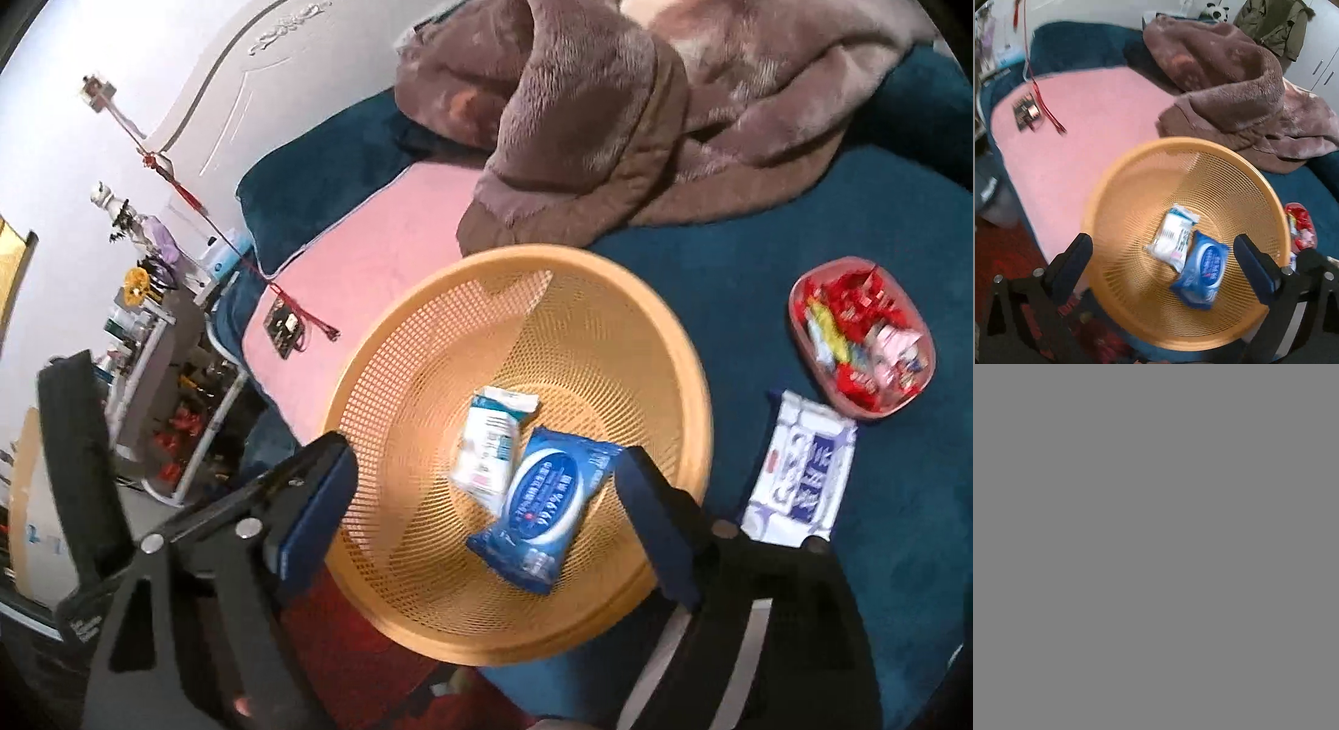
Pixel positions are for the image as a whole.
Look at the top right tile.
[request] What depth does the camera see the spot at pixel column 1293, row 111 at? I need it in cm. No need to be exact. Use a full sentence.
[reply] The camera is separated from the spot at pixel column 1293, row 111 by 40 cm.
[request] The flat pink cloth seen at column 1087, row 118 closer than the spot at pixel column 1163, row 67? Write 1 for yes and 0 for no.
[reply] 1
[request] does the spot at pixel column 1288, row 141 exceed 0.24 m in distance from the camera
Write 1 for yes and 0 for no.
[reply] 1
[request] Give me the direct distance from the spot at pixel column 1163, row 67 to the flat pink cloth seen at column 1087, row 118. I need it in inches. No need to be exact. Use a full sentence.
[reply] Taking depth into account, the spot at pixel column 1163, row 67 and the flat pink cloth seen at column 1087, row 118 are 12 in apart.
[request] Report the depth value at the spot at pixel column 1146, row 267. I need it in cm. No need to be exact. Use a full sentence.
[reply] The distance between the lens and the spot at pixel column 1146, row 267 is 23 cm.
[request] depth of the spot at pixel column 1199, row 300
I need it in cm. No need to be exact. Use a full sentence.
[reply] From the lens, the spot at pixel column 1199, row 300 is about 18 cm away.
